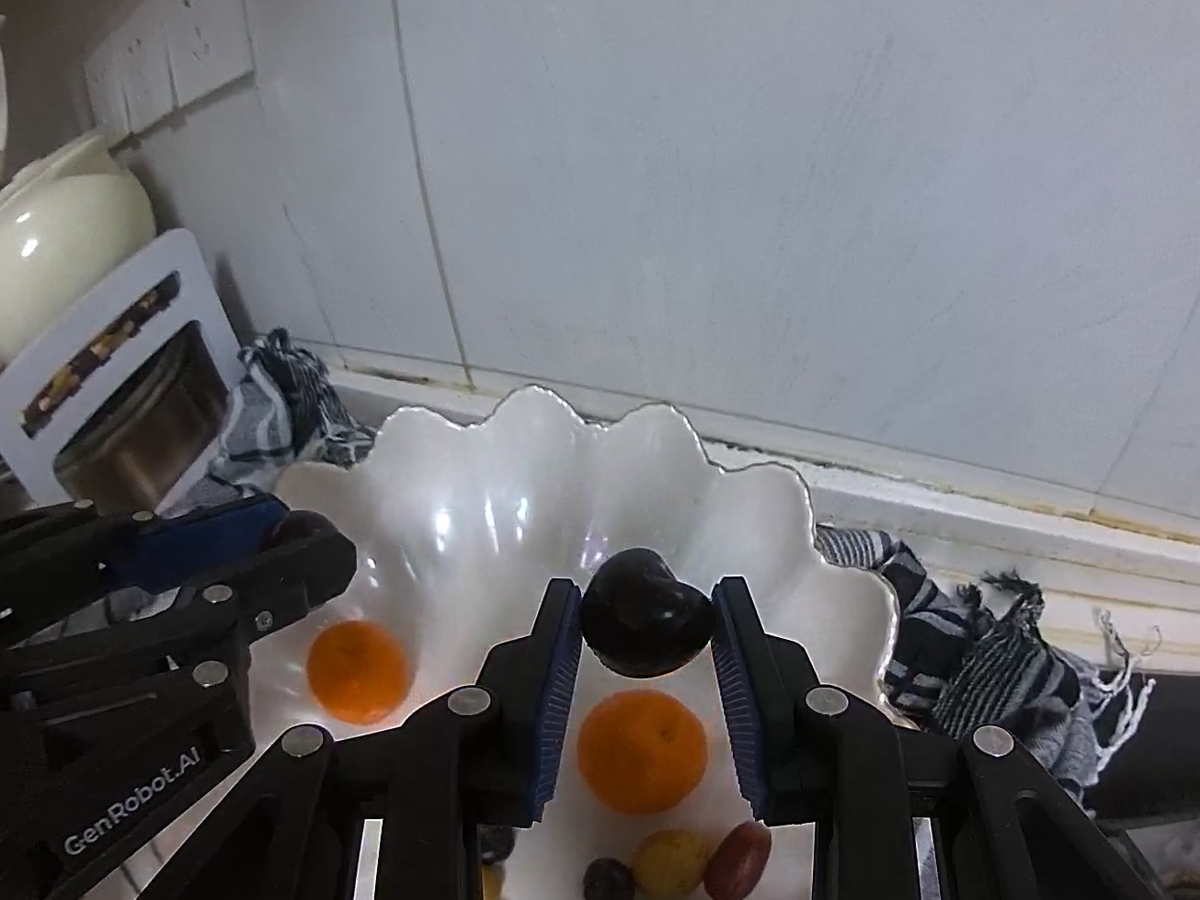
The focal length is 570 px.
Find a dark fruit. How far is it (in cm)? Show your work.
Pixel: (645, 623)
Edges: (593, 577), (689, 659)
Span in the image = √((689 - 593)² + (659 - 577)²) = 126 px
Physical span ≈ 2.7 cm
Distance = focal length · physical span / span in the image = 570 · 2.7 / 126 = 12.2 cm
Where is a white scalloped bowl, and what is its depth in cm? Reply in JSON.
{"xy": [461, 520], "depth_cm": 25.5}
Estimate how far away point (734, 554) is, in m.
0.234
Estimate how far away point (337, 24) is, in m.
0.173
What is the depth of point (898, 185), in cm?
16.7
